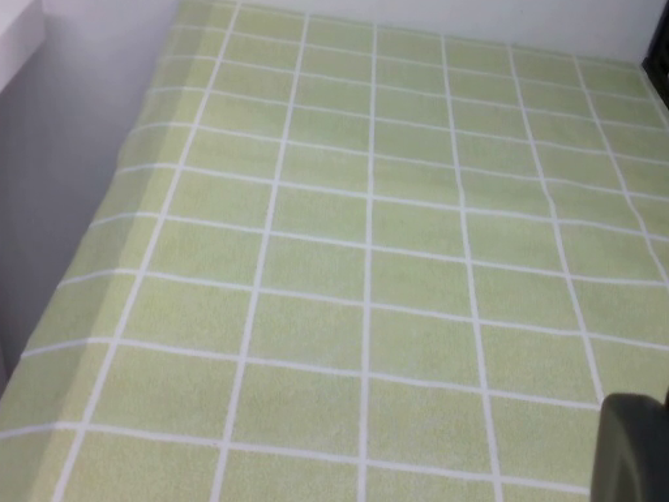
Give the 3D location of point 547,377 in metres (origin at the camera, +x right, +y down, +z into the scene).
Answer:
(0.090, 0.054, 0.336)

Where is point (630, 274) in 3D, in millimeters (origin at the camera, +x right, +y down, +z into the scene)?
(150, 12, 401)

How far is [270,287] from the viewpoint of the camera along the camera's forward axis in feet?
1.173

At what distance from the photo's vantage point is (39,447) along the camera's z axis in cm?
28.0

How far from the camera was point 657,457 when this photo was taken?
3.65 inches

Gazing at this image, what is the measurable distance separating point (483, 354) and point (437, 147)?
0.168m

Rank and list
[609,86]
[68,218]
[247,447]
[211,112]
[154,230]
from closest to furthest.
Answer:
1. [247,447]
2. [154,230]
3. [211,112]
4. [609,86]
5. [68,218]

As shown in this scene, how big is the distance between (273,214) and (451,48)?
255mm

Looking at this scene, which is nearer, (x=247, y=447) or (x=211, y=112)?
(x=247, y=447)

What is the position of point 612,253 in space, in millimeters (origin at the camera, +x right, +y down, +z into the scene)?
(145, 1, 413)

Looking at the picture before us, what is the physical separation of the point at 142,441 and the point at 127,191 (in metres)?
0.157

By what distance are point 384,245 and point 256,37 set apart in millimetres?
230

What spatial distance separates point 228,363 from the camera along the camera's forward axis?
31.9 centimetres

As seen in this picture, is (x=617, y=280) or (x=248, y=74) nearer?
(x=617, y=280)

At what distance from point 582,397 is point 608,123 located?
25.8 centimetres

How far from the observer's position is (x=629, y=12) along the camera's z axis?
589 millimetres

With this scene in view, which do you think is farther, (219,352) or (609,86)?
(609,86)

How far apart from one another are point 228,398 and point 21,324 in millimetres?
590

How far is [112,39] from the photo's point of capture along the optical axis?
61.5 cm

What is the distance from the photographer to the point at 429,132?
48.4cm

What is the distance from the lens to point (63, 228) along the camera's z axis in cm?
74.1

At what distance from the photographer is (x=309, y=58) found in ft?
1.768

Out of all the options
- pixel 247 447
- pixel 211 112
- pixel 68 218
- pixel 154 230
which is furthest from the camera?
pixel 68 218
